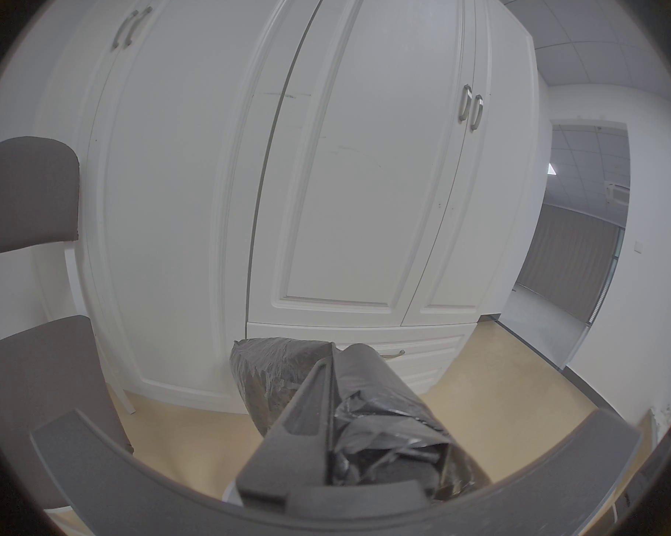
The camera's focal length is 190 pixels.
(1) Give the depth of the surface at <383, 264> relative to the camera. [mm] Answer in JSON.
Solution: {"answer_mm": 418}
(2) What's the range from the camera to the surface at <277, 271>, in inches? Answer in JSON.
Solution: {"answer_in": 14.2}
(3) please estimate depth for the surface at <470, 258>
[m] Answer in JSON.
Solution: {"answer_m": 0.490}
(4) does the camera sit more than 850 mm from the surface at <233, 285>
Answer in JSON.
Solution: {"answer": false}
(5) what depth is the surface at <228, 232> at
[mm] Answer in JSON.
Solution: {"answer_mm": 309}
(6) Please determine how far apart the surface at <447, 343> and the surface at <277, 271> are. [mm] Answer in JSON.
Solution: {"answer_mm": 648}
